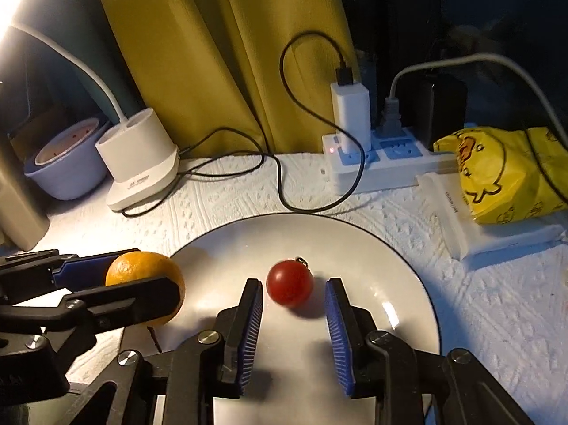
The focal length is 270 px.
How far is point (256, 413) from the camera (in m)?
0.12
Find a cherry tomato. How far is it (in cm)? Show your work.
Location: (291, 281)
Endpoints: (289, 259), (289, 308)
Size in the image = 308 - 259 = 49 px
Real size ~ 2.9 cm
Distance = focal length * real size / size in the image = 270 * 2.9 / 49 = 16.0 cm
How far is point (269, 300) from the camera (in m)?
0.17
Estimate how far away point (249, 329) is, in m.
0.09
